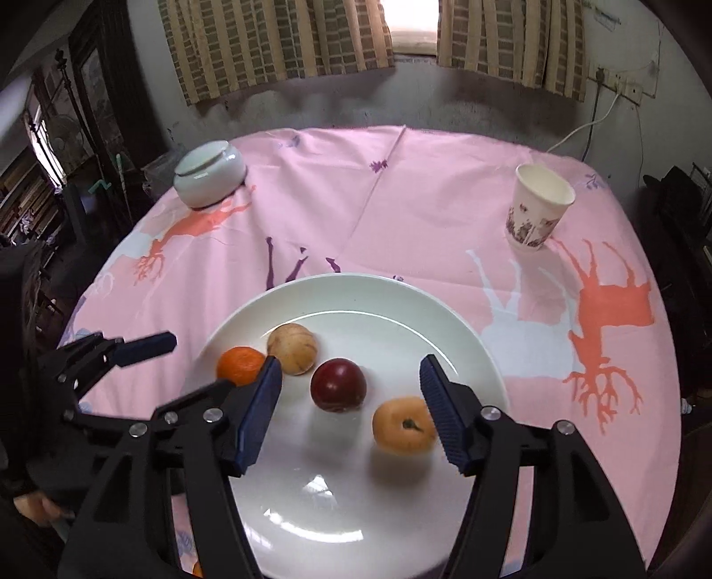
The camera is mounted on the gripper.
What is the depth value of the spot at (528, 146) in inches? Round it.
29 inches
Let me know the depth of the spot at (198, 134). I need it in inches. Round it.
43 inches
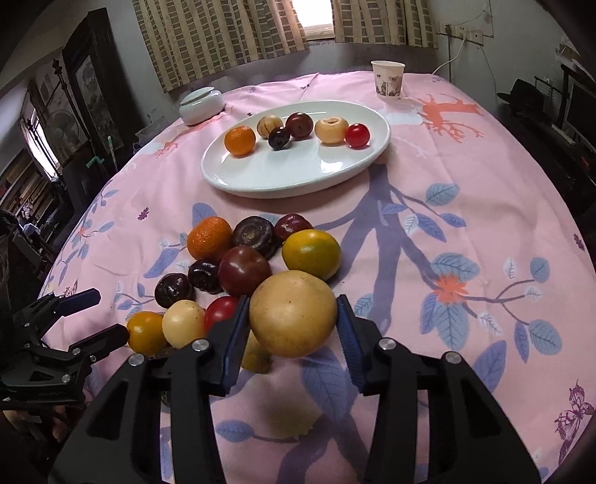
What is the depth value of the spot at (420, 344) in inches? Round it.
5 inches
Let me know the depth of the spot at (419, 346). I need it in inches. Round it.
5 inches
